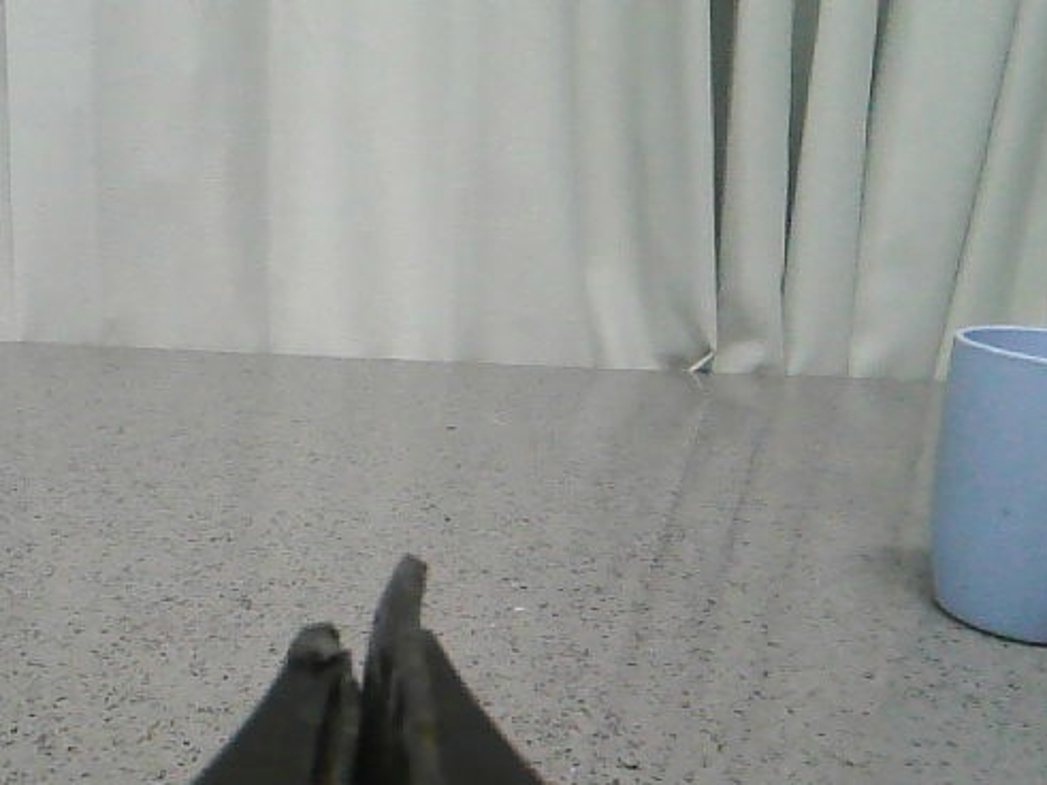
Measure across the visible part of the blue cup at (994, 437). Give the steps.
Actual span ≈ 11.7 cm
Edges: (994, 327), (994, 632)
Span in the image = 632 - 327 = 305 px
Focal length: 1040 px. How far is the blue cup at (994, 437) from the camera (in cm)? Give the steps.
Distance from the camera = focal length × actual span / span in the image = 1040 × 11.7 / 305 = 39.9 cm
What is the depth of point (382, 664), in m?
0.115
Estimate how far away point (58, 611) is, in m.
0.370
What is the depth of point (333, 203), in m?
0.759
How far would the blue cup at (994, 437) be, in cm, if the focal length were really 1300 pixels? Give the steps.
Distance from the camera = focal length × actual span / span in the image = 1300 × 11.7 / 305 = 49.9 cm
